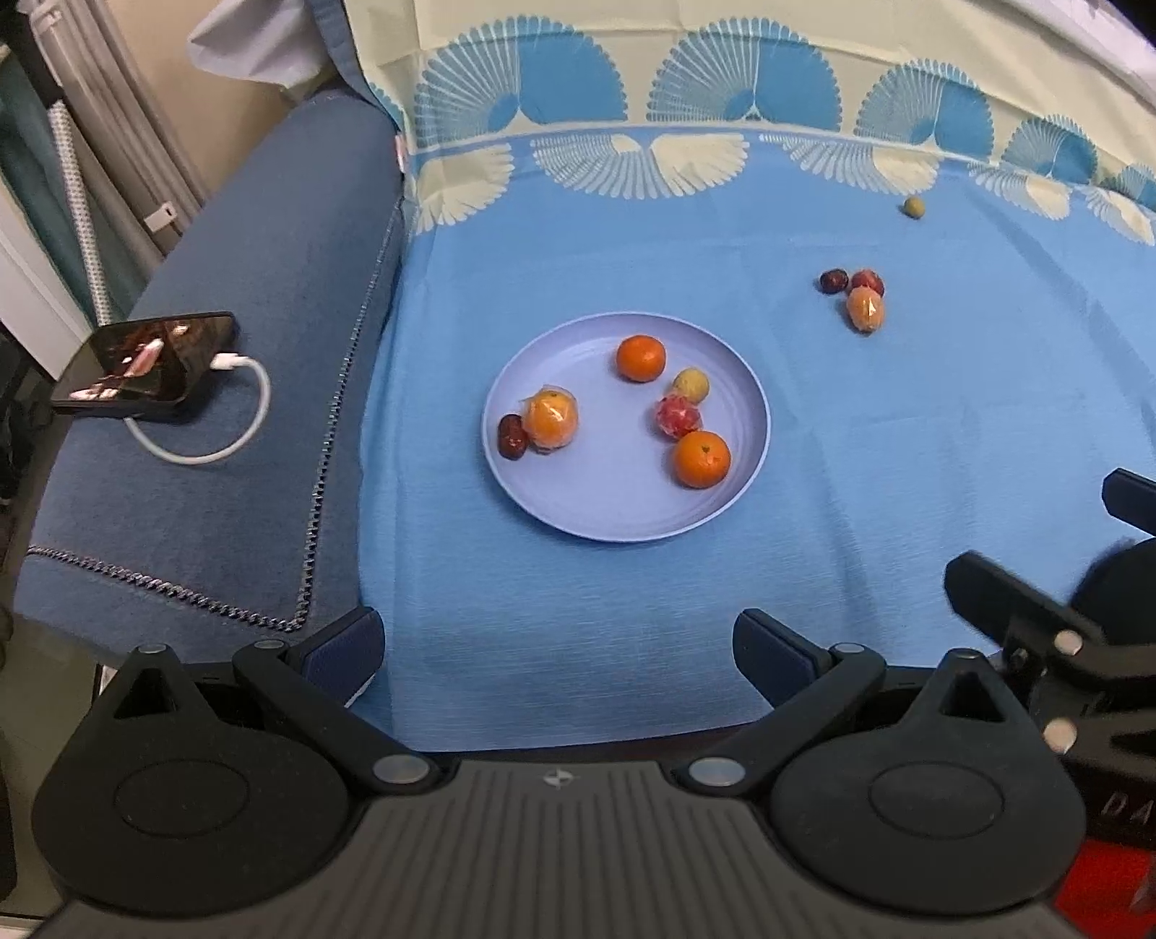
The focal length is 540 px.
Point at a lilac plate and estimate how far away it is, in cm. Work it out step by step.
Pixel: (615, 506)
Opposite edges: (482, 427), (769, 427)
Span in the image = 769 − 482 = 287 px
Physical span ≈ 19.9 cm
Depth = focal length × physical span / span in the image = 540 × 19.9 / 287 = 37.4 cm
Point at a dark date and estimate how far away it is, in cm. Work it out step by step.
Pixel: (511, 438)
Opposite edges: (503, 416), (518, 458)
Span in the image = √((518 − 503)² + (458 − 416)²) = 45 px
Physical span ≈ 3.1 cm
Depth = focal length × physical span / span in the image = 540 × 3.1 / 45 = 37.2 cm
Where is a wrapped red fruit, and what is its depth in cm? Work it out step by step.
Pixel: (678, 417)
Opposite edges: (660, 401), (691, 432)
Span in the image = √((691 − 660)² + (432 − 401)²) = 44 px
Physical span ≈ 3.0 cm
Depth = focal length × physical span / span in the image = 540 × 3.0 / 44 = 36.8 cm
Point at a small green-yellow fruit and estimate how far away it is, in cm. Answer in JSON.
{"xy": [912, 208], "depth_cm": 46.7}
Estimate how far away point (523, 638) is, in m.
0.318
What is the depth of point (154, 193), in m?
0.550
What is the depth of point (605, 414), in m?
0.390
